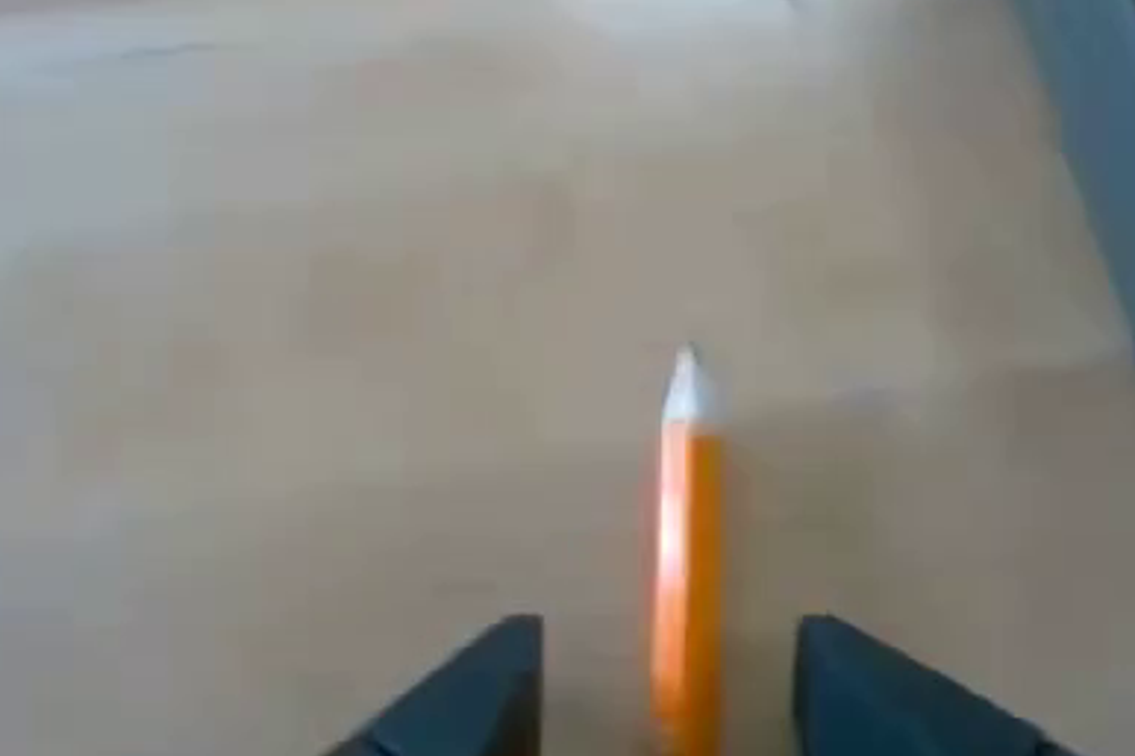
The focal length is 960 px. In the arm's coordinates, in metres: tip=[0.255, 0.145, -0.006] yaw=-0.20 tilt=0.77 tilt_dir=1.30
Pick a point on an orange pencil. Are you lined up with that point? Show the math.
Orange pencil: pixel (683, 601)
Spot straight below the gripper: (682, 675)
Gap right in the picture ≈ 0.000 m
Gap up in the picture ≈ 0.008 m
Picture right, in the arm's axes = (cos(yaw), sin(yaw)) = (cos(-0.20), sin(-0.20)) = (0.980, -0.199)
Picture up, in the arm's axes = (-sin(yaw), cos(yaw)) = (0.199, 0.980)
Move = gap right × picture right + gap up × picture up = 0.000 × (0.980, -0.199) + 0.008 × (0.199, 0.980) = (0.002, 0.008) m
Target = tip + move = (0.255, 0.145) + (0.002, 0.008) = (0.257, 0.153) m
Distance to move = √(0.002² + 0.008²) = 0.008 m
Lined up (within 0.02 m)? 0.008 < 0.02, so yes
